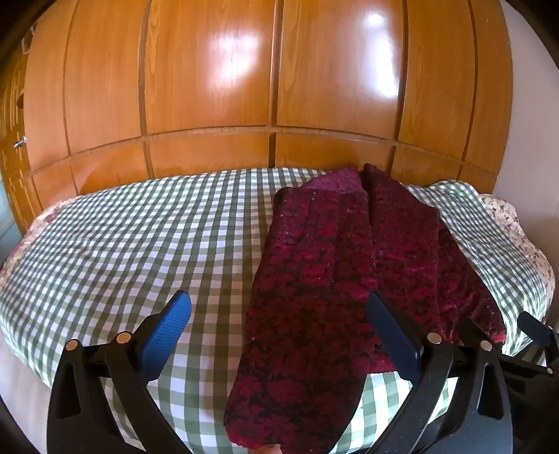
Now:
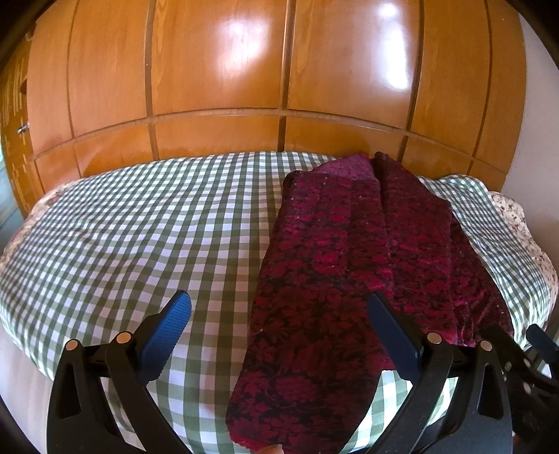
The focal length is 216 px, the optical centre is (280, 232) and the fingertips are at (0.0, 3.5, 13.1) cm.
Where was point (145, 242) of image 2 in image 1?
[144, 259]
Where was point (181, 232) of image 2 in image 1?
[178, 249]
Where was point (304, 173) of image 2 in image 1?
[294, 189]
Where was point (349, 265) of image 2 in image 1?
[335, 276]
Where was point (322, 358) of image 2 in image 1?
[309, 363]
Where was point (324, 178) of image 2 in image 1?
[312, 194]
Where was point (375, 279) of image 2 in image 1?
[359, 289]
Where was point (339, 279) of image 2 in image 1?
[325, 290]
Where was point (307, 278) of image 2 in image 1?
[295, 290]
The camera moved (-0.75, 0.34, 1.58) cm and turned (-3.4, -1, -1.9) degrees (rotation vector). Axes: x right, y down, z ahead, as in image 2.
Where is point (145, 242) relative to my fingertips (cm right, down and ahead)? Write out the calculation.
Same point in image 1: (144, 259)
Lens distortion: too large to triangulate
Estimated depth ≈ 27.4 cm
Right of the camera ≈ -19.8 cm
Down from the camera ≈ 1.5 cm
Offset = (right, down, depth) - fingertips = (-19.8, 1.5, 27.4) - (0.0, 3.5, 13.1) = (-19.8, -2.0, 14.3) cm
Between the fingers? no
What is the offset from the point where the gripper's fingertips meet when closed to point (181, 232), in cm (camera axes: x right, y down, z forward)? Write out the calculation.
Same point in image 1: (178, 249)
Lens distortion: small
With the camera's turn undone = (178, 249) rotated by (3.4, 1, 1.9) degrees = (183, 233)
Parallax in x = 183 - 181 = 2 px, too small to triangulate
Estimated depth ≈ 30.0 cm
Right of the camera ≈ -14.8 cm
Down from the camera ≈ 0.0 cm
Offset = (right, down, depth) - fingertips = (-14.8, 0.0, 30.0) - (0.0, 3.5, 13.1) = (-14.8, -3.5, 16.9) cm
Between the fingers? no
